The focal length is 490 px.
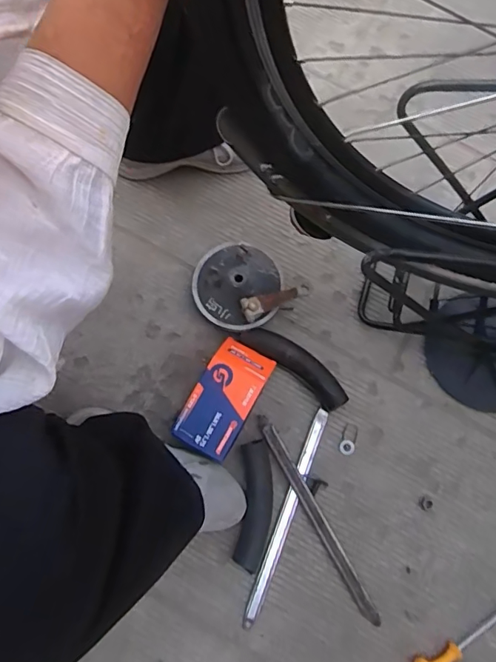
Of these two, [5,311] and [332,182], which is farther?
[332,182]

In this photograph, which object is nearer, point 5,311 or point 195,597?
point 5,311

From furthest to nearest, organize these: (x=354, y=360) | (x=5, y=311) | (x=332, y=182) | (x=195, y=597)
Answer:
(x=354, y=360)
(x=195, y=597)
(x=332, y=182)
(x=5, y=311)

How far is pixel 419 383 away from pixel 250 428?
0.247 m

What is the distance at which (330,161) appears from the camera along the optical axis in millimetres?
500

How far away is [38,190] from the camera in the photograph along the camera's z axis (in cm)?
22.9

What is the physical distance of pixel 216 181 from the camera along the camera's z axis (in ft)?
2.498

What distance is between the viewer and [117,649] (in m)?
0.603

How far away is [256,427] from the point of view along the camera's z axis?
2.214 feet

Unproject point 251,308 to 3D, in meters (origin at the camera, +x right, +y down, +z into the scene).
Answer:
(0.004, -0.030, 0.651)

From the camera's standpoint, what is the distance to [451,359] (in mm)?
702

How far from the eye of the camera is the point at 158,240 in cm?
73.4

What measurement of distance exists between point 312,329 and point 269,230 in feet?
0.542

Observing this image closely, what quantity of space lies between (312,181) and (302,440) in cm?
34.1

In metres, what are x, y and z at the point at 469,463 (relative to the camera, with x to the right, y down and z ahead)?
(0.302, 0.180, 0.668)

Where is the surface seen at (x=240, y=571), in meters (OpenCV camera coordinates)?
(-0.010, 0.308, 0.627)

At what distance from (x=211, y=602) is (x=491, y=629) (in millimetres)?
353

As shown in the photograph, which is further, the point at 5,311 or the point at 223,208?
the point at 223,208

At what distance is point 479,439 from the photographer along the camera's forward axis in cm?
67.2

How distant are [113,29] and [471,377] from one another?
64.1cm

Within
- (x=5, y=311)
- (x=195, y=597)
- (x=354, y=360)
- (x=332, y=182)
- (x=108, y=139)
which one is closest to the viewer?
(x=5, y=311)

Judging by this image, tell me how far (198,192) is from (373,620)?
63.8 centimetres

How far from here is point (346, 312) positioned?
717mm
